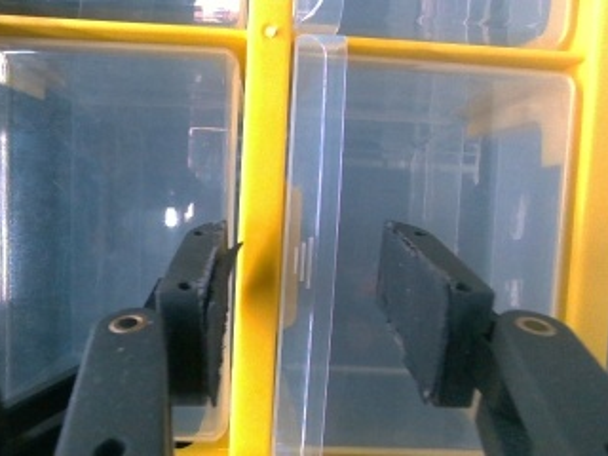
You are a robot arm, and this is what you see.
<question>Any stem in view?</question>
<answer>No.</answer>
<question>Locate a yellow divider with one point. It may not be in the frame, in which case answer "can't see it".</question>
<answer>column 259, row 236</answer>
<question>What's the distance to the point at column 523, row 295 from the camera position, in cm? Roughly is fine. Just the number.</question>
<answer>13</answer>
